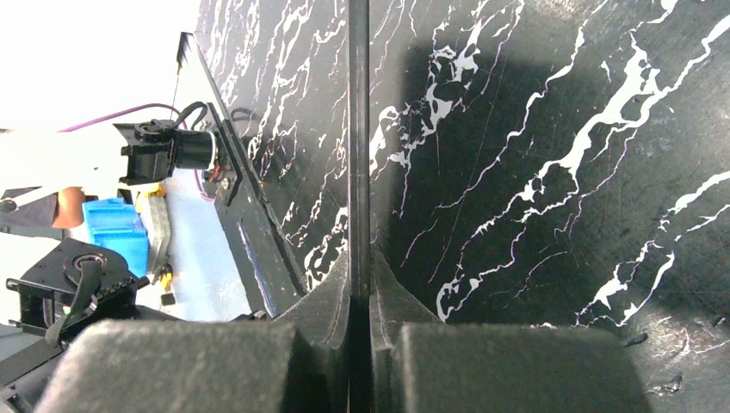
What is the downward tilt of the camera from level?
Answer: 40 degrees
